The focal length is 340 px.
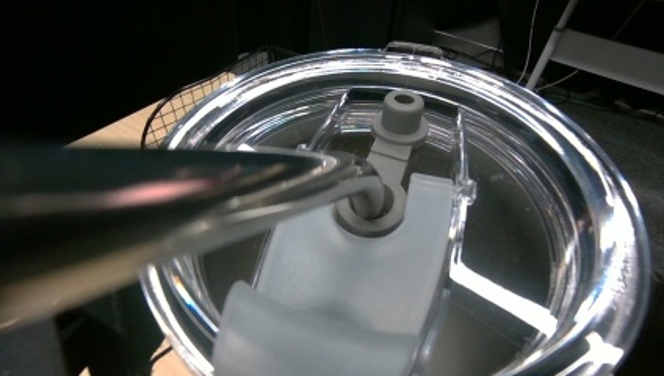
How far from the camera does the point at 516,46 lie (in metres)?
1.801

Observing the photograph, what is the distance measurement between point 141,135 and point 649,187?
1831 mm

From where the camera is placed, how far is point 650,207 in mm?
1323

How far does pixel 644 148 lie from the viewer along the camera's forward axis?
1573 mm

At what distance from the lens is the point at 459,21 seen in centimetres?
205.1

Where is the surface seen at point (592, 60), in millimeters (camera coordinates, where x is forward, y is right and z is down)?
(1534, 1187, -579)

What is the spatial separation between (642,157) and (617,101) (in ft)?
1.414

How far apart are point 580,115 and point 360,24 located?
4.019 feet

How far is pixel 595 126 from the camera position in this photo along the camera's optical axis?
168.1 cm

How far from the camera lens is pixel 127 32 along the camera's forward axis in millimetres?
1080

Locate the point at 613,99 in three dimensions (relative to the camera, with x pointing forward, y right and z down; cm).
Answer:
(180.0, 150.1, -47.0)

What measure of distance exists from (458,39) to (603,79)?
0.806 meters

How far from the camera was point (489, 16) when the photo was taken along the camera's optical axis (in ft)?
6.337

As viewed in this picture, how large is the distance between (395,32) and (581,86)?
1.063 metres

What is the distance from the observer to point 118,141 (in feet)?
1.752

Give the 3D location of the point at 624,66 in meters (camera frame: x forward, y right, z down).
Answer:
(1.483, 1.283, -0.531)

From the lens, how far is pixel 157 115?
1.914 ft
